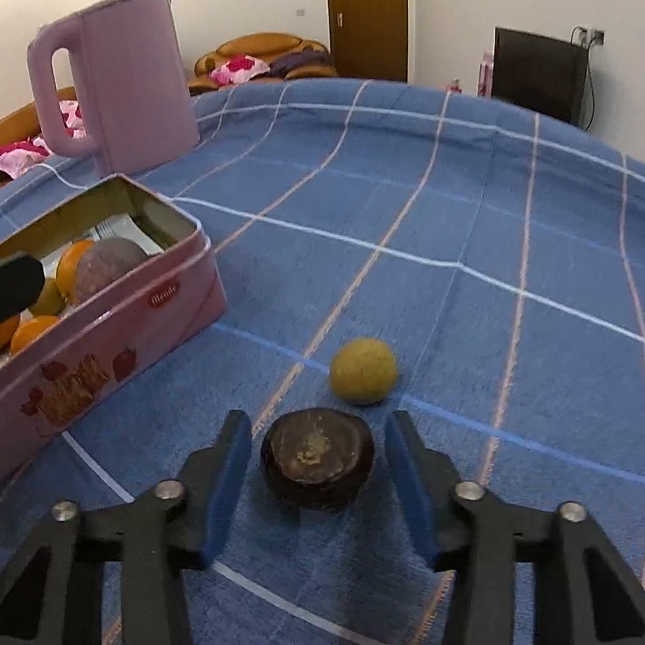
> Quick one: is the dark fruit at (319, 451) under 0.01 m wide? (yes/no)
No.
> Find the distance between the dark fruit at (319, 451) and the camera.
~0.108 m.
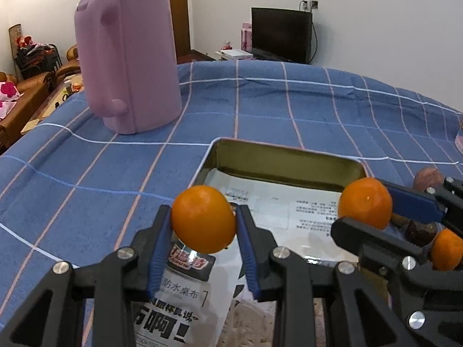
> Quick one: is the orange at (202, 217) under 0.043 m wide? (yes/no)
Yes.
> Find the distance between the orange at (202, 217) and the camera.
~0.106 m.
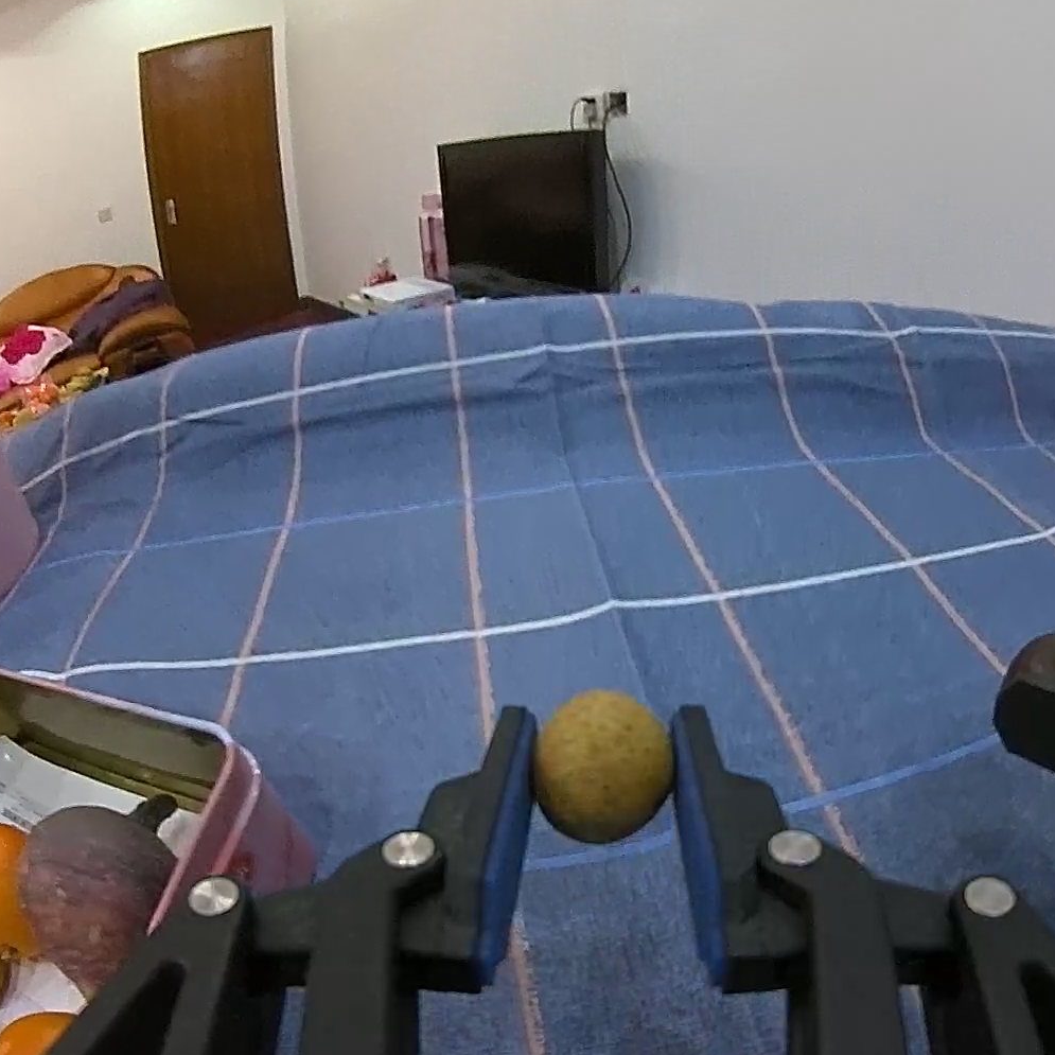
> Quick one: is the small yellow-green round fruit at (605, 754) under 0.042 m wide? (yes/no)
Yes.
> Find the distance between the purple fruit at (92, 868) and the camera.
~0.096 m.
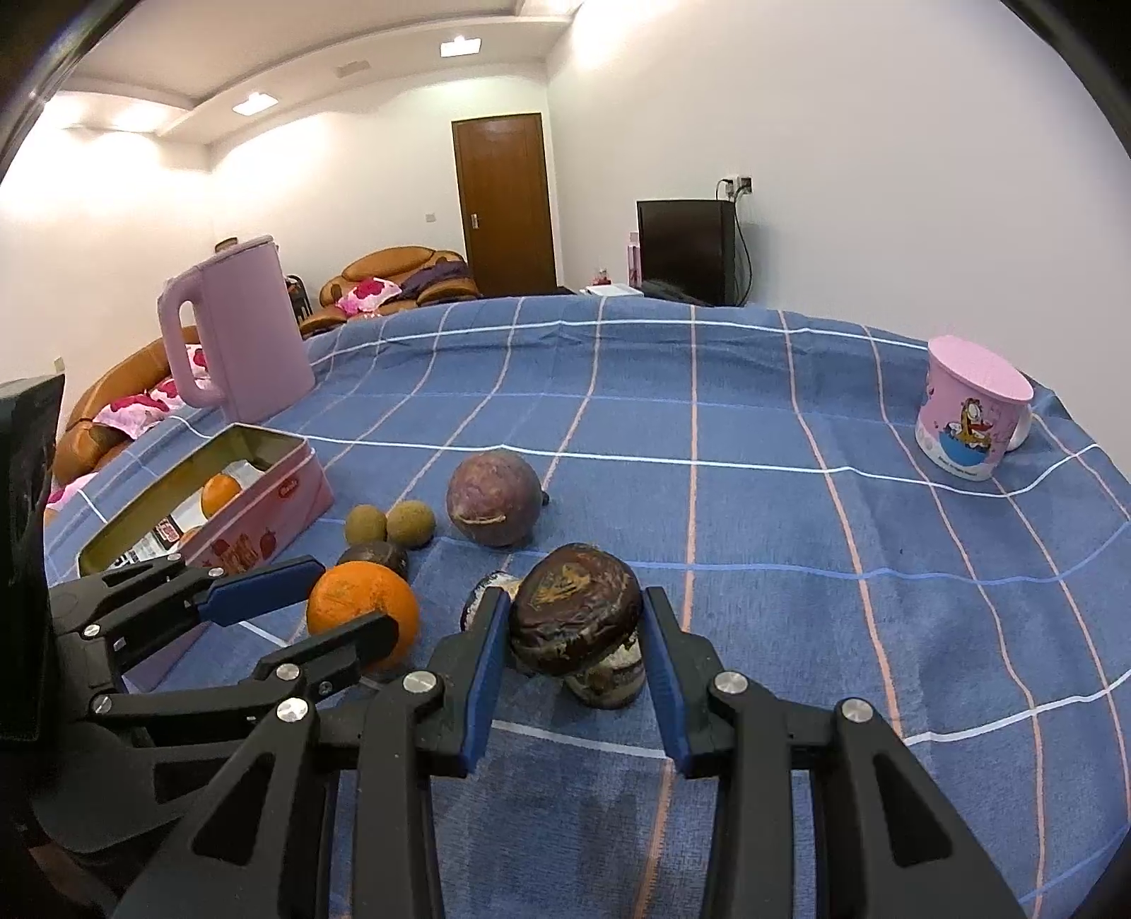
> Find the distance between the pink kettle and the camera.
~0.386 m.
